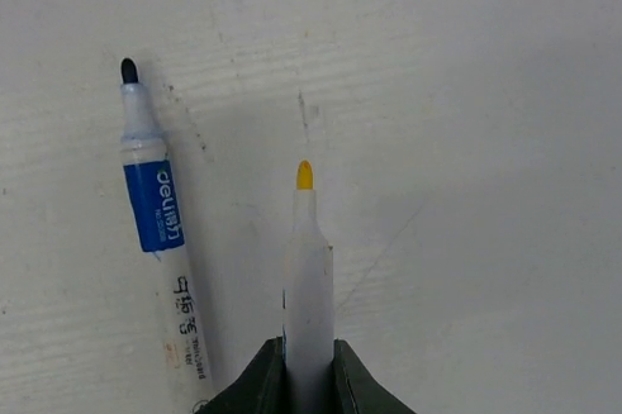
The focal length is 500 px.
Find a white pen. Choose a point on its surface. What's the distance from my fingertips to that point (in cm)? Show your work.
Where the fingertips would meet: at (306, 326), depth ~ 14.9 cm
White pen: at (145, 156), depth ~ 15.2 cm
Forward = object depth - fingertip depth = 15.2 - 14.9 = 0.3 cm
Right of the fingertips ~ -5.0 cm
Down from the fingertips ~ -5.2 cm
Straight-line distance = sqrt(forward**2 + right**2 + down**2) = sqrt(0.3**2 + (-5.0)**2 + (-5.2)**2) = 7.2 cm
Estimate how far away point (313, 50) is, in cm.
16.3
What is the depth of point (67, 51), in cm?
15.3
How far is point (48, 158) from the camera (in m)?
0.161
